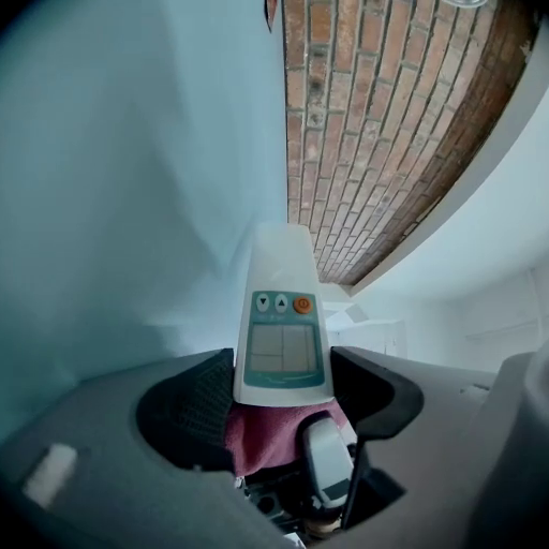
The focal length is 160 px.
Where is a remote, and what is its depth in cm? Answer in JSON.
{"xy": [281, 323], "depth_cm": 9.4}
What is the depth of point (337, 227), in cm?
81.4
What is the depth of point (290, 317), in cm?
9.5
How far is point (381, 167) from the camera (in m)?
0.476
